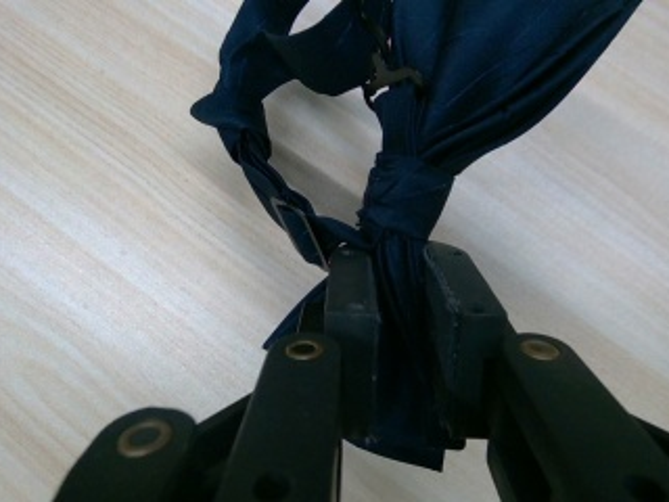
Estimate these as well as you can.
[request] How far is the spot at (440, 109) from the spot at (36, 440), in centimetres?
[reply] 16.6 centimetres.
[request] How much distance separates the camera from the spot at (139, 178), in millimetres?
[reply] 169 millimetres.
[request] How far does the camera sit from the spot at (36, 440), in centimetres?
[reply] 15.7 centimetres.
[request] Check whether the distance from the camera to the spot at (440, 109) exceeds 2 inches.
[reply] Yep.
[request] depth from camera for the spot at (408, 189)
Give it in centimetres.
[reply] 9.6 centimetres.
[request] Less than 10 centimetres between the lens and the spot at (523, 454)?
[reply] Yep.
